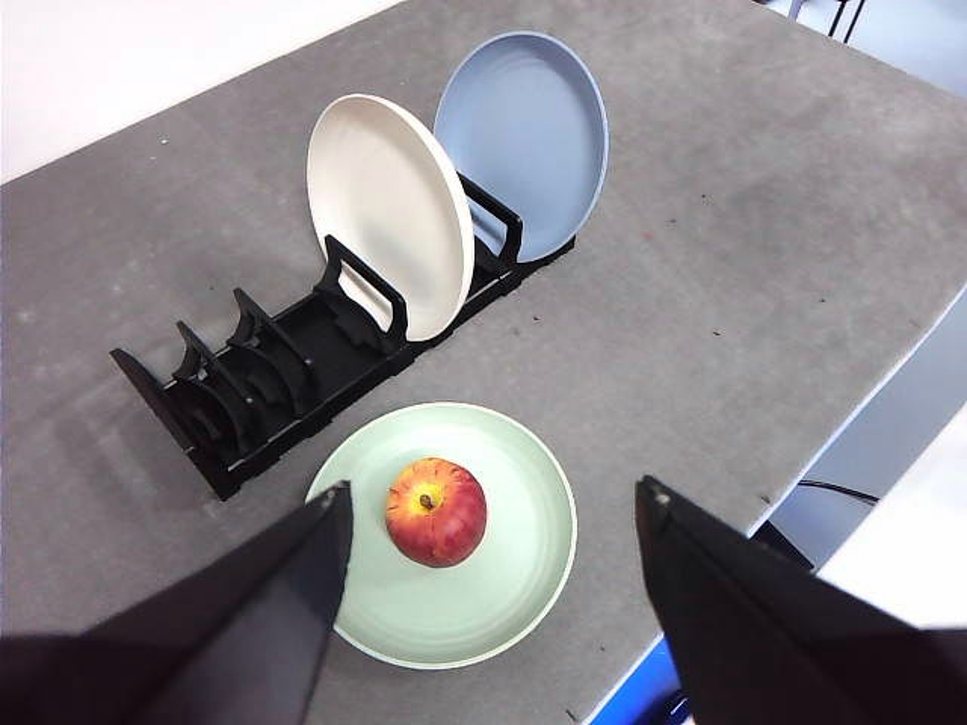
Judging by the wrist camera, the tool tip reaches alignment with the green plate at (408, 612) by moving down.
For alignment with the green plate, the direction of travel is left.
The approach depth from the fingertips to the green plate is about 0.276 m.
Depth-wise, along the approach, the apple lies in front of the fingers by 0.289 m.
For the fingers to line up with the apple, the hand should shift 0.041 m to the left.
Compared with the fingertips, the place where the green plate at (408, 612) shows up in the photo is lower.
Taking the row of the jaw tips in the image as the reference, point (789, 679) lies below it.
